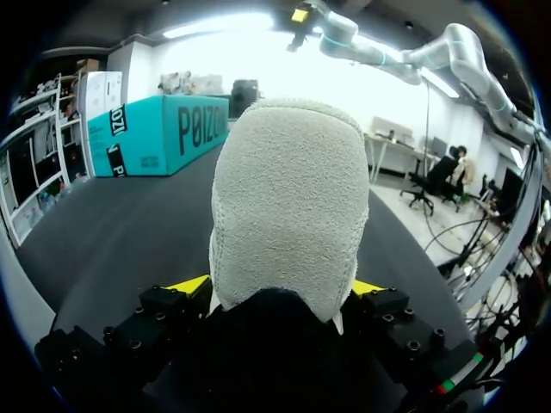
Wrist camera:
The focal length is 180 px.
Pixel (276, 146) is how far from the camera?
The estimated depth of pixel (276, 146) from the camera is 6.3 centimeters.

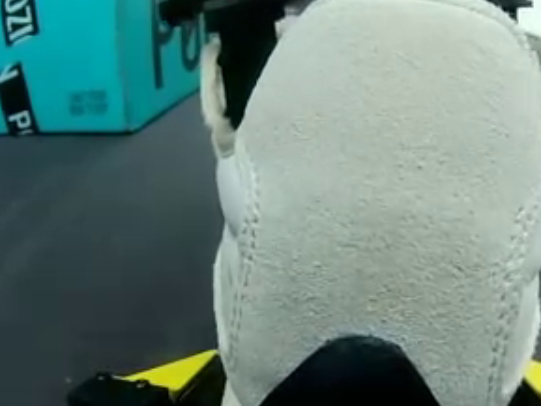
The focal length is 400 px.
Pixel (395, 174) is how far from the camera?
The estimated depth of pixel (395, 174) from the camera is 6.6 centimeters.

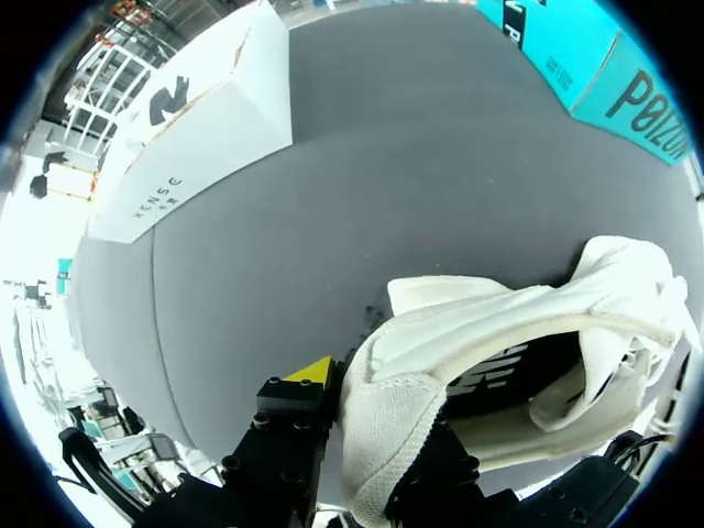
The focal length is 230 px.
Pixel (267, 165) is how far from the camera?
The estimated depth of pixel (267, 165) from the camera is 19.9 centimeters.

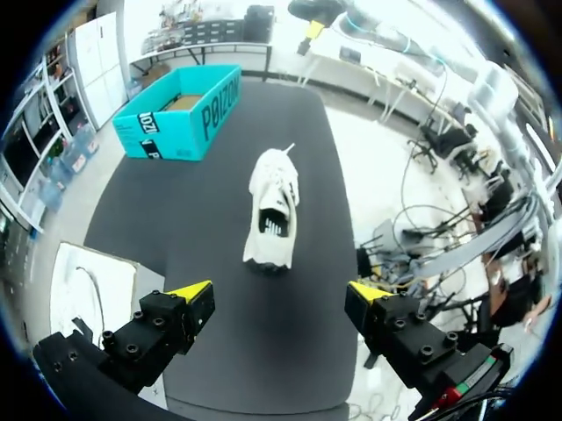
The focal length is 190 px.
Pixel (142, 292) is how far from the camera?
The estimated depth of pixel (142, 292) from the camera is 21.5 centimeters.

